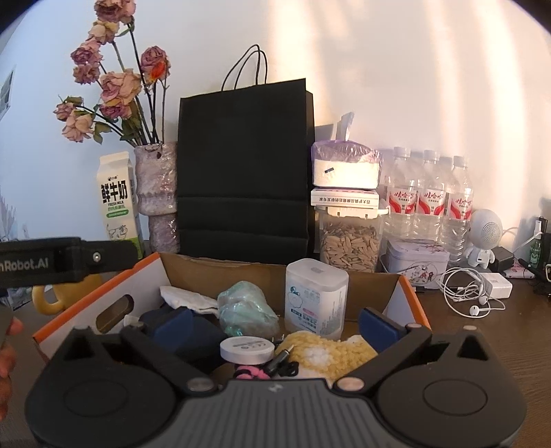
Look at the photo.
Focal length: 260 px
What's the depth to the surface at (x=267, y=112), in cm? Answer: 37.7 cm
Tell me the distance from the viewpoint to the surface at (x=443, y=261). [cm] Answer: 36.4 cm
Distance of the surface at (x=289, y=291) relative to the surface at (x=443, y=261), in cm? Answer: 28.2 cm
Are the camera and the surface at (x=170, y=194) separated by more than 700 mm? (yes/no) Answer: no
